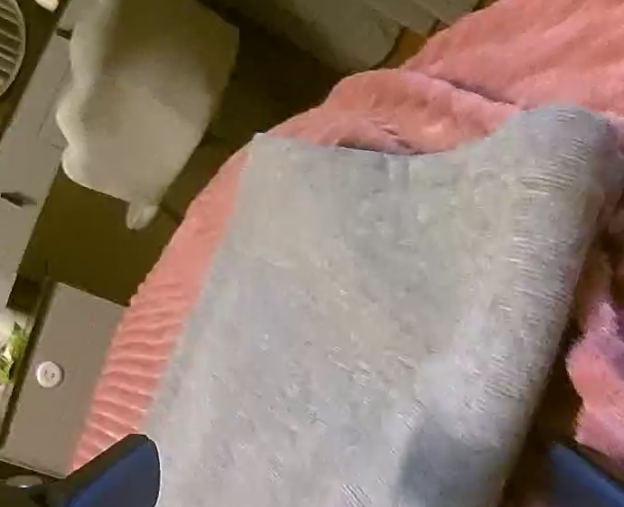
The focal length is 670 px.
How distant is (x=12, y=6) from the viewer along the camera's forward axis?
162.8cm

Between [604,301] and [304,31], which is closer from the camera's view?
[604,301]

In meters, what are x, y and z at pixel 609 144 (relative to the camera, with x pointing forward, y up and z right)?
(0.152, 0.027, 0.072)

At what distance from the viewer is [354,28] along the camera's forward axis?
145.6 centimetres

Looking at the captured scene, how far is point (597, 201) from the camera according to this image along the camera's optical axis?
150mm

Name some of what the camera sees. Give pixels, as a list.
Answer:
- pants [368, 326]

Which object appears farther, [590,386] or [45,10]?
[45,10]

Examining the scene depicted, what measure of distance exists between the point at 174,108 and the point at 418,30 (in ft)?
1.75

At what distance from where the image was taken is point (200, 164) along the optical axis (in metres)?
1.54

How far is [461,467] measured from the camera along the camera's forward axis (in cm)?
14.8

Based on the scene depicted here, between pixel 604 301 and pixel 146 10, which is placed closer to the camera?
pixel 604 301

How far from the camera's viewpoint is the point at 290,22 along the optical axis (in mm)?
1516

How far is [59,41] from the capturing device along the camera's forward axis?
4.542 ft

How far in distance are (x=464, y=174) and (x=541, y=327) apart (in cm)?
5.3

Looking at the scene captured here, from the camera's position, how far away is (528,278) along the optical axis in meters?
0.15

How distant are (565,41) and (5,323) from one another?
5.215ft

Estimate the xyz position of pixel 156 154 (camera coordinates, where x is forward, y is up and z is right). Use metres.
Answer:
(1.274, 0.190, -0.298)

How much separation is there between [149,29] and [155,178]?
0.966 feet
